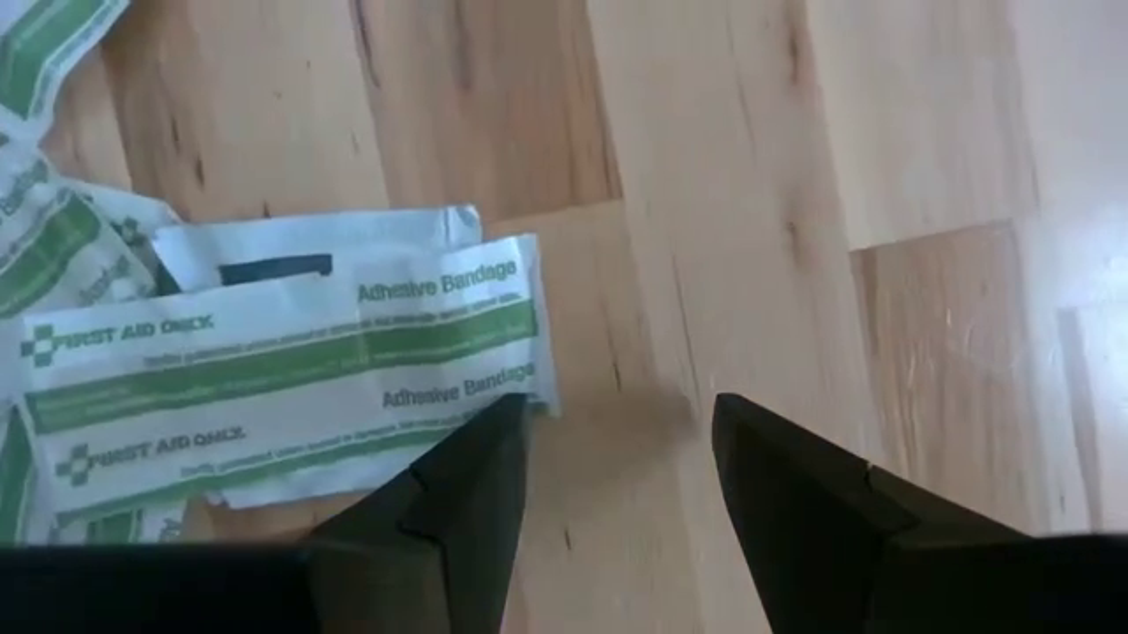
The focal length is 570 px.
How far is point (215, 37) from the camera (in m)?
0.097
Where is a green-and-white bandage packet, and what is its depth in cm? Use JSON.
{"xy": [230, 386], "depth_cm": 9.4}
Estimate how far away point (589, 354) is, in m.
0.108
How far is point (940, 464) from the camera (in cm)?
11.9
